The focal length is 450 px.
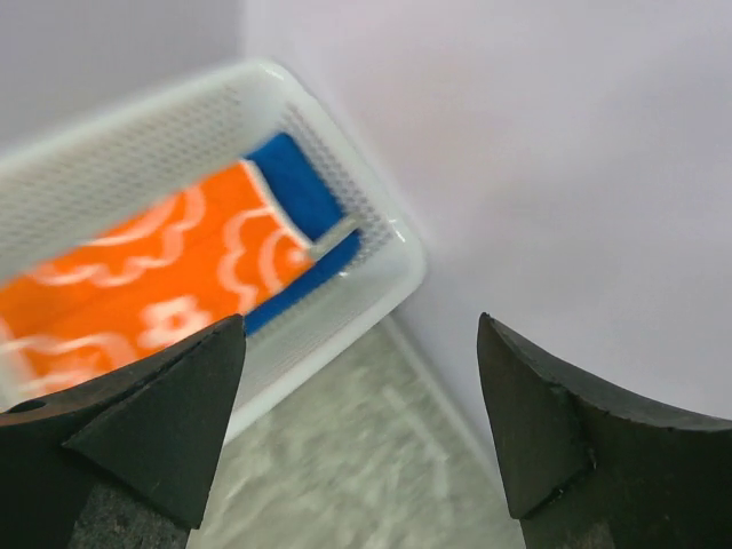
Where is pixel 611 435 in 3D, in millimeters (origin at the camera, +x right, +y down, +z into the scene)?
(34, 23, 63)

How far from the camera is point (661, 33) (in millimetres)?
189

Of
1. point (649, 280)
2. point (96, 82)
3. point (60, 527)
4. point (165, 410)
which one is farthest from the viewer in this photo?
point (96, 82)

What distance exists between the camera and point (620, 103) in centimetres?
21.8

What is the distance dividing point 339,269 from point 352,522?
24.6 centimetres

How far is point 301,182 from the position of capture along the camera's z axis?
1.454ft

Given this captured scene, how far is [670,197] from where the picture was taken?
8.75 inches

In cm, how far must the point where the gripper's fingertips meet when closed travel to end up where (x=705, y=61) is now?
17.9

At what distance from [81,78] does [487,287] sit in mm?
406

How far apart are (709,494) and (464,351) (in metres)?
0.425

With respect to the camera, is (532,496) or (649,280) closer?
(532,496)

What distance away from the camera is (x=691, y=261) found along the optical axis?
23.1 centimetres

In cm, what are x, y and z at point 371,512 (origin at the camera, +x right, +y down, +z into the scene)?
(-0.4, 23.6, 43.9)

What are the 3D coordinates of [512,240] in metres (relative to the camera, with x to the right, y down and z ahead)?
(0.101, -0.023, 0.328)

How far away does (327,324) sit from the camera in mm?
410

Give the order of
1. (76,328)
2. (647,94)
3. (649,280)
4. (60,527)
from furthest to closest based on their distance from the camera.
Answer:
1. (76,328)
2. (649,280)
3. (647,94)
4. (60,527)

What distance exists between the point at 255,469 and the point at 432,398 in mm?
196

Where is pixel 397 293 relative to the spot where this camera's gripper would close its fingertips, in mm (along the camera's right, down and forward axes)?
(25, 0, 253)

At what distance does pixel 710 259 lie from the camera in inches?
8.78

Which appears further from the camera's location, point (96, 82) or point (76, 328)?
point (96, 82)

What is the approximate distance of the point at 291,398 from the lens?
44.6 centimetres

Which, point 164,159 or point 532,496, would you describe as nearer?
point 532,496

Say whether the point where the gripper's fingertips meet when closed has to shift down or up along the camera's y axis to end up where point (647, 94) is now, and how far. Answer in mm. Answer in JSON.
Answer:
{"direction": "up", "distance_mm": 101}

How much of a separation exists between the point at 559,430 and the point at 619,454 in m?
0.020

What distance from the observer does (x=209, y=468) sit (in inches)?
4.67

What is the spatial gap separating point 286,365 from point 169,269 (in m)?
0.135

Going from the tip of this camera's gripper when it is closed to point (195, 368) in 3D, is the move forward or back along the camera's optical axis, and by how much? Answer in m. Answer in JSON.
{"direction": "back", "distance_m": 0.041}
